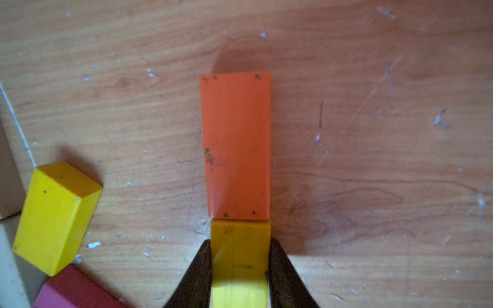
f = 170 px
Rejecting the object shown higher in the frame, which of the orange block at <236, 144> or the yellow block at <240, 266> would be chosen?
=> the yellow block
If objects in the photo were listed from top to bottom, which of the orange block at <236, 144> or the yellow block at <240, 266> would come later?
=> the yellow block
